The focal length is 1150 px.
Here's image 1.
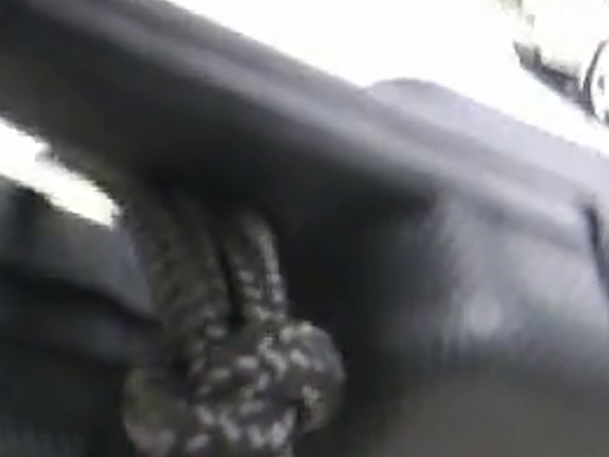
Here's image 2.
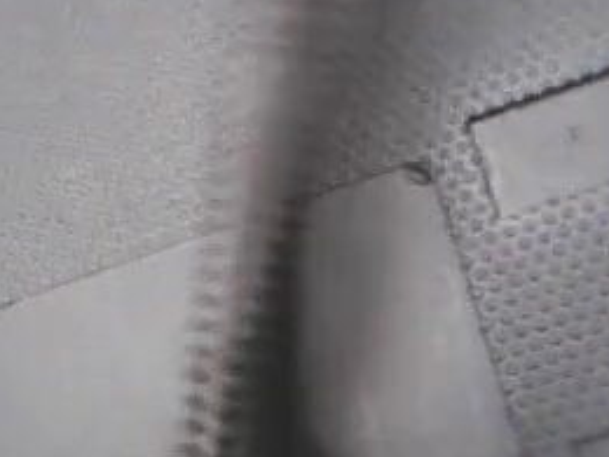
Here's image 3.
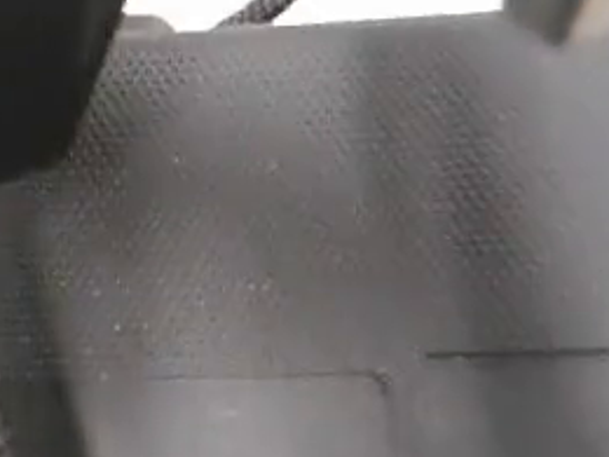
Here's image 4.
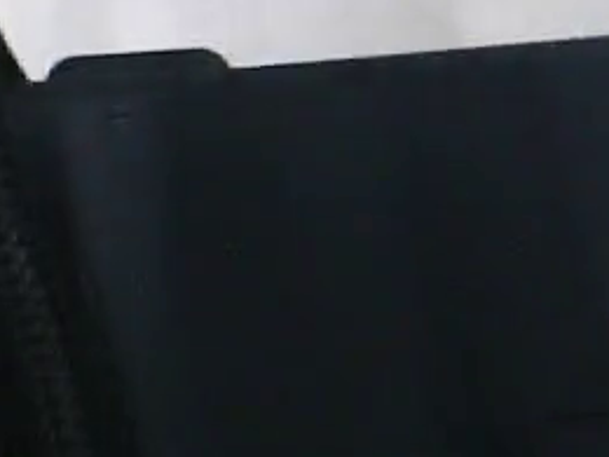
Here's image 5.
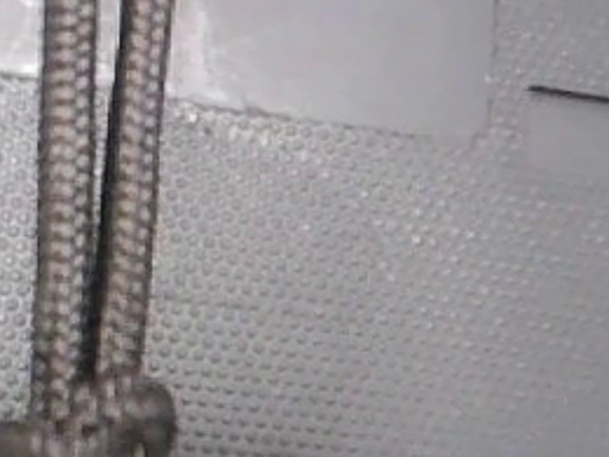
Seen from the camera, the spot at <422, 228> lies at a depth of 0.148 meters.
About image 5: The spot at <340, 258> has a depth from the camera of 0.144 meters.
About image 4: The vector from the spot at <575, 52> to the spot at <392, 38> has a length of 0.081 meters.
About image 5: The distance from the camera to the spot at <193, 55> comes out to 0.146 meters.
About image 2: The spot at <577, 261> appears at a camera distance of 0.126 meters.
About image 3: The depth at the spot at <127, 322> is 0.165 meters.
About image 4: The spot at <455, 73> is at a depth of 0.175 meters.
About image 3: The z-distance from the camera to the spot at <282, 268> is 0.168 meters.
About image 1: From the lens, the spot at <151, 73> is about 0.110 meters away.
